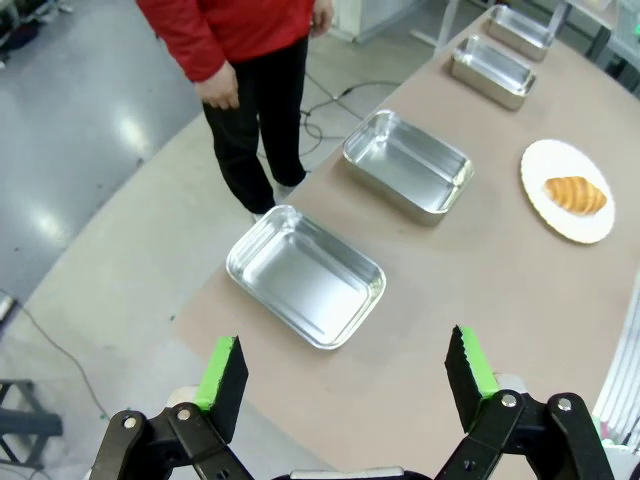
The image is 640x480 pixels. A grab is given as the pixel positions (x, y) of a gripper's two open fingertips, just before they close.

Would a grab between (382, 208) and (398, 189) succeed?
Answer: Yes

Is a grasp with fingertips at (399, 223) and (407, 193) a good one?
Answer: Yes

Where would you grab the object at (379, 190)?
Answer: [[370, 203], [386, 178]]

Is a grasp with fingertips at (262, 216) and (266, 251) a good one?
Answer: No

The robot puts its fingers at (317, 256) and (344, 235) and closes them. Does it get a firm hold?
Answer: Yes

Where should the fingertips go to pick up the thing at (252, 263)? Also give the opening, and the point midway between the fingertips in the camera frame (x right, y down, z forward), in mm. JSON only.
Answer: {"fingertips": [[361, 295], [383, 310]], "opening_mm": 35, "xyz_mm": [67, 74, 461]}

